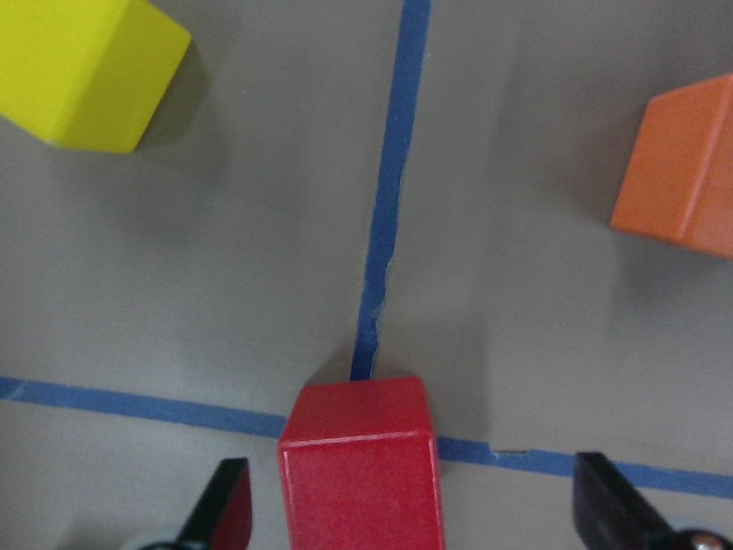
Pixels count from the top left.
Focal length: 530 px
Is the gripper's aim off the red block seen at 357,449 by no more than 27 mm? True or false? True.
